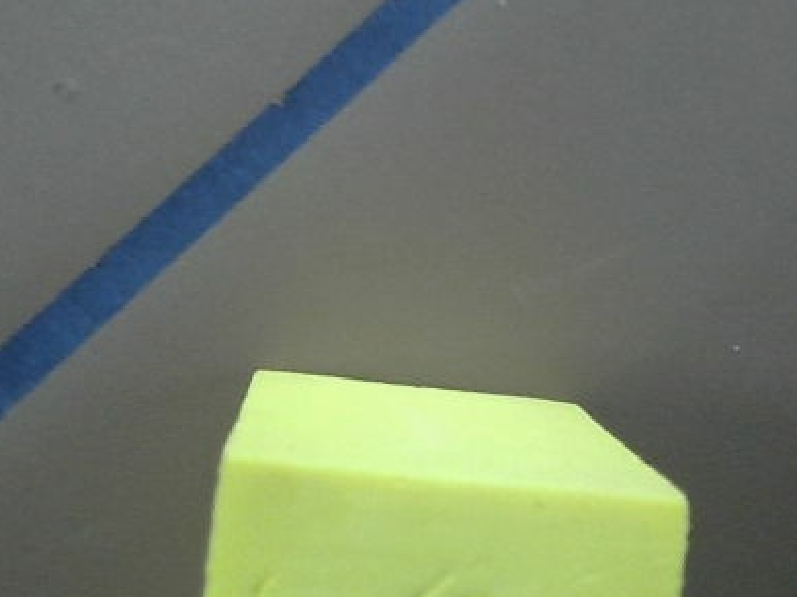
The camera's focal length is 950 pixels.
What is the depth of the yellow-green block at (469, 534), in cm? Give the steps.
Real size: about 6.2 cm
Edges: (216, 509), (683, 556)
Size in pixels = sqrt((683 - 216)^2 + (556 - 509)^2) = 469 px
Distance = focal length * real size / size in pixels = 950 * 6.2 / 469 = 12.6 cm
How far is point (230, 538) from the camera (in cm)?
12.1
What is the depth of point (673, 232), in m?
0.187
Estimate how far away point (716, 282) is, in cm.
18.7
